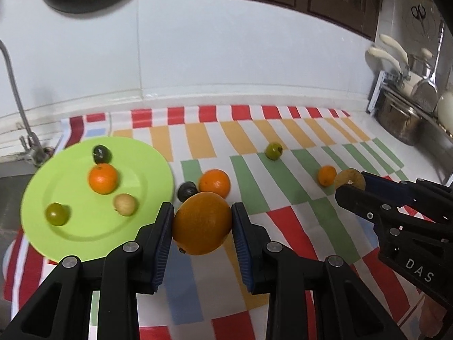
Width across the yellowish fruit near (203,221), please. 0.036 meters
How far off is the green fruit near (56,213) from whoever took this picture? 0.194 meters
